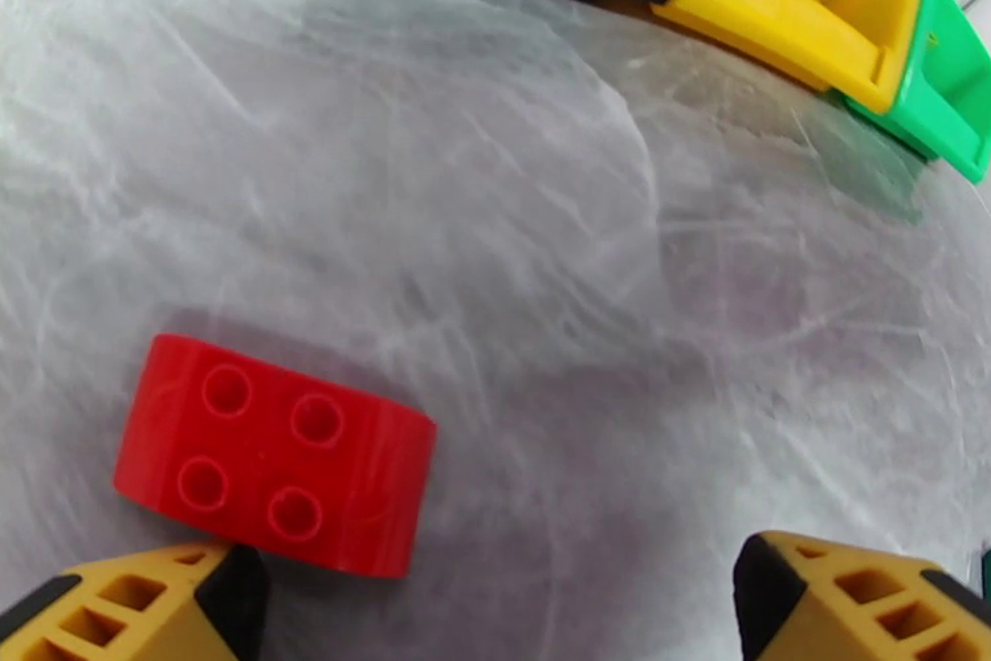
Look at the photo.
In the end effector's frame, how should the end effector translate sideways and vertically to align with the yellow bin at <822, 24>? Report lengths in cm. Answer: Go 11.8 cm to the right and 10.1 cm up.
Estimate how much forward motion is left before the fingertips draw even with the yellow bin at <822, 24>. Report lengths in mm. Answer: 134 mm or so.
